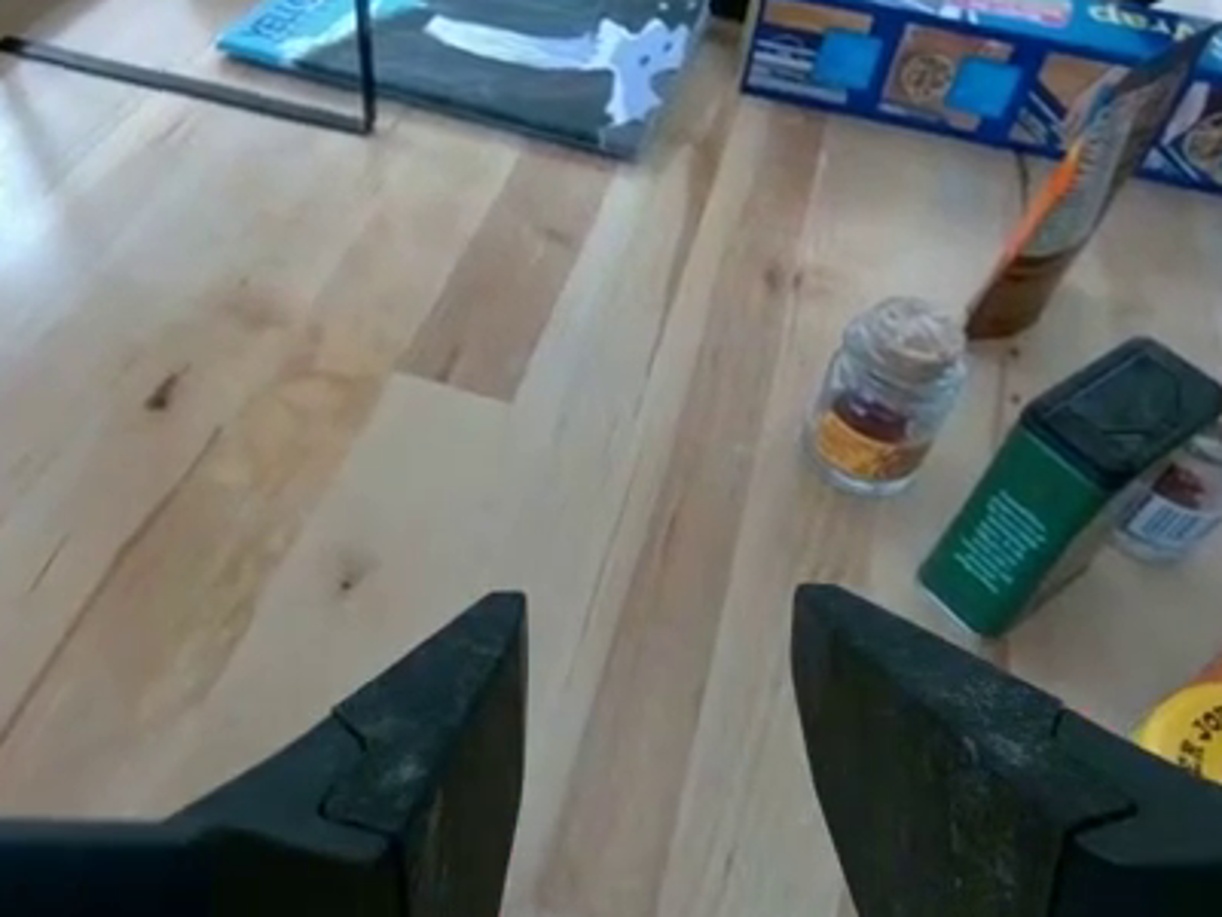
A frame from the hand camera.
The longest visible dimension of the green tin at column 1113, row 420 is 10 cm.
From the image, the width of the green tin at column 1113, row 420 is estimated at 3 cm.
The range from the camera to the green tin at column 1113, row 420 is 26 cm.
